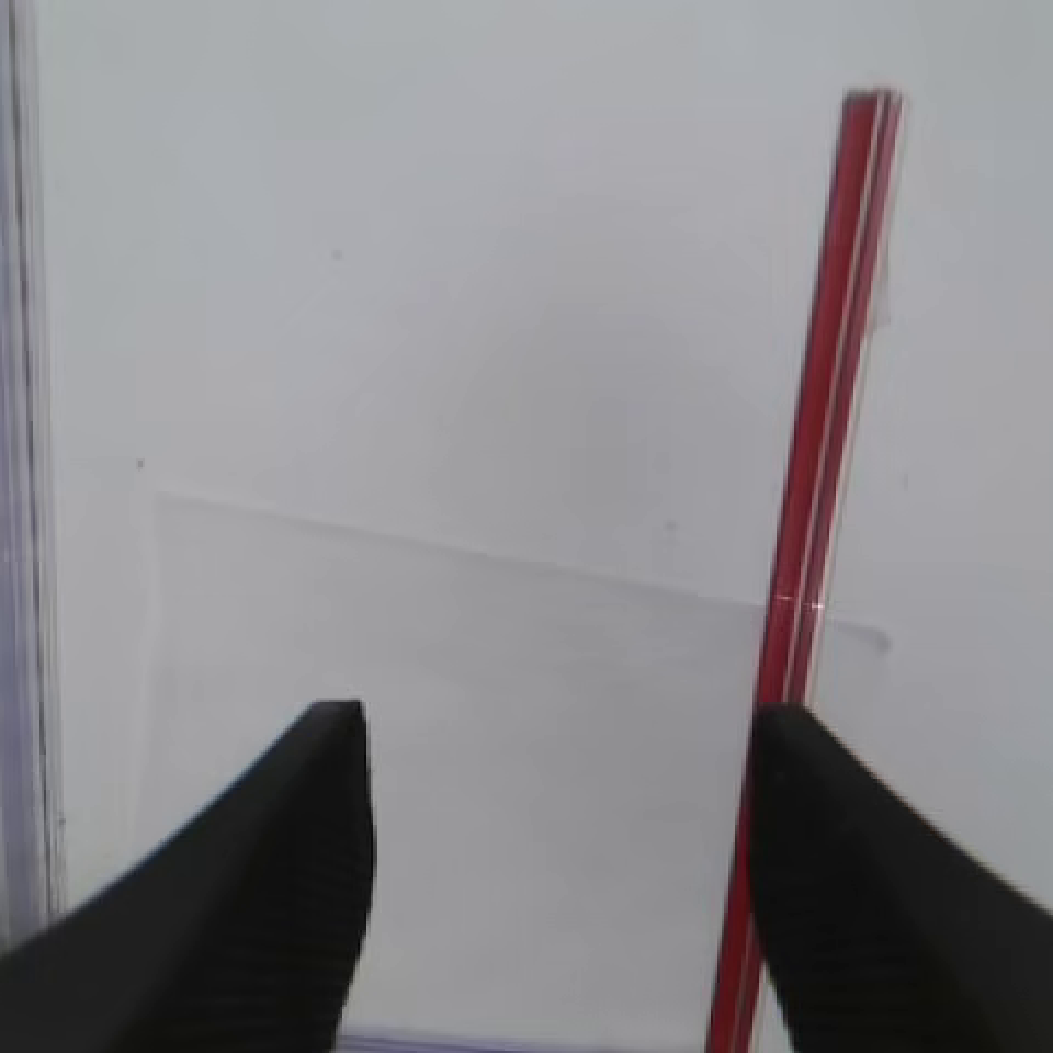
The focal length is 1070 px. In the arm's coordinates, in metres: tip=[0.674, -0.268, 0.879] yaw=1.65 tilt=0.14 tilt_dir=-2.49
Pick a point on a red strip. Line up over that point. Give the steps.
Red strip: pixel (856, 207)
Where the gripper would land: (597, 522)
Gap right in the picture ≈ 0.048 m
Gap up in the picture ≈ 0.063 m
Picture right, in the arm's axes = (cos(yaw), sin(yaw)) = (cos(1.65), sin(1.65)) = (-0.079, 0.997)
Picture up, in the arm's axes = (-sin(yaw), cos(yaw)) = (-0.997, -0.079)
Move = gap right × picture right + gap up × picture up = 0.048 × (-0.079, 0.997) + 0.063 × (-0.997, -0.079) = (-0.067, 0.043) m
New position = tip + move = (0.674, -0.268) + (-0.067, 0.043) = (0.607, -0.225) m
Length of the move = √((-0.067)² + 0.043²) = 0.080 m
Lined up before the move (within 0.02 m)? 0.080 ≥ 0.02, so no
